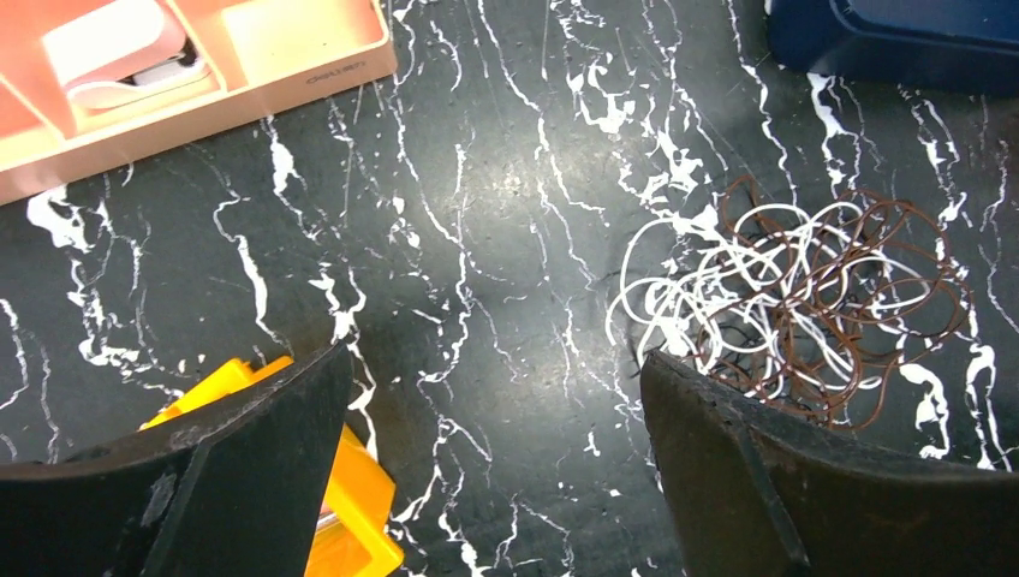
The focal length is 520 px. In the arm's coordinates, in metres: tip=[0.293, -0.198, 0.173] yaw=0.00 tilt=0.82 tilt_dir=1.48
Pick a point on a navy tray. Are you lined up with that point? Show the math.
Navy tray: at (922, 42)
Going straight down, the gripper lands at: (470, 306)
Offset right in the image ~ 0.230 m
Offset up in the image ~ 0.140 m
Image right, in the arm's axes = (cos(yaw), sin(yaw)) = (cos(0.00), sin(0.00)) = (1.000, 0.000)
Image up, in the arm's axes = (-sin(yaw), cos(yaw)) = (0.000, 1.000)
Move = offset right * image right + offset up * image up = 0.230 * (1.000, 0.000) + 0.140 * (0.000, 1.000) = (0.230, 0.140) m
Goal = tip + move = (0.293, -0.198) + (0.230, 0.140) = (0.523, -0.058) m
Distance to move = sqrt(0.230**2 + 0.140**2) = 0.269 m
Lined up (within 0.02 m)? 0.269 >= 0.02, so no
